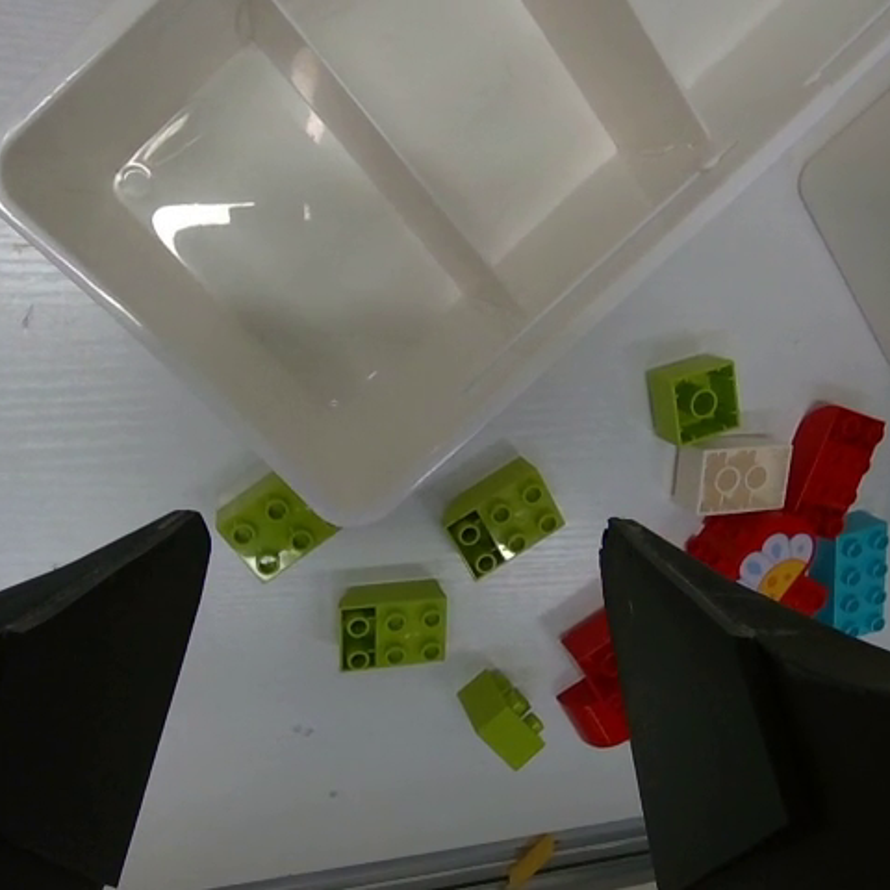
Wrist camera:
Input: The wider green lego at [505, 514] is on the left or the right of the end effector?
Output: Right, judging by the image.
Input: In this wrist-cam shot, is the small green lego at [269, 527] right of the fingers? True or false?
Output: False
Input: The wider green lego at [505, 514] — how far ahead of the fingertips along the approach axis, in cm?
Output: The wider green lego at [505, 514] is 9.4 cm ahead.
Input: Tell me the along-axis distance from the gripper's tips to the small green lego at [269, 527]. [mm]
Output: It's 76 mm.
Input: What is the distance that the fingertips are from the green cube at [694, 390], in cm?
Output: The fingertips are 21.2 cm from the green cube at [694, 390].
